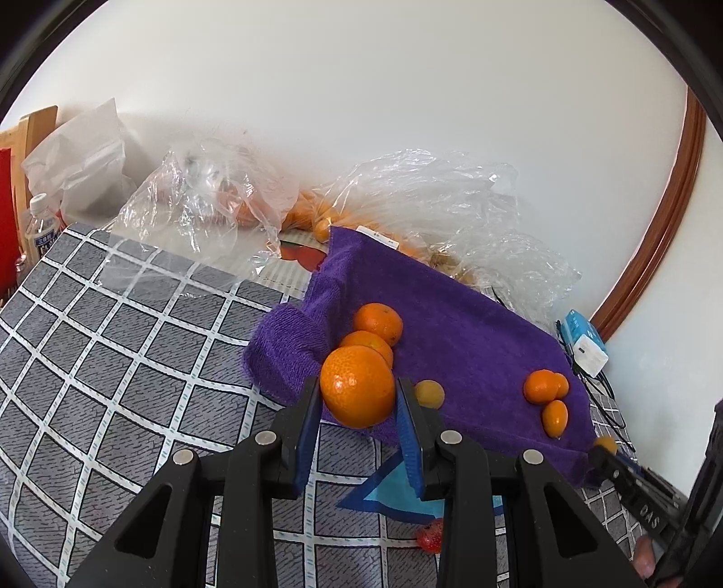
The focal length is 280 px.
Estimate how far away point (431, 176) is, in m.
0.335
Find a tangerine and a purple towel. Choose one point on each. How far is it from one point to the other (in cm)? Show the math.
Tangerine: pixel (355, 380), depth ≈ 10.4 cm
Purple towel: pixel (460, 339), depth ≈ 29.2 cm
Gap in the image plane ≈ 11.5 cm
Depth gap = 29.2 - 10.4 = 18.8 cm
Straight-line distance = √(gap in the image plane² + depth gap²) = √(11.5² + 18.8²) = 22.0 cm
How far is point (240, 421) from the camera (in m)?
0.139
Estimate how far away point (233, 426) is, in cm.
13.5
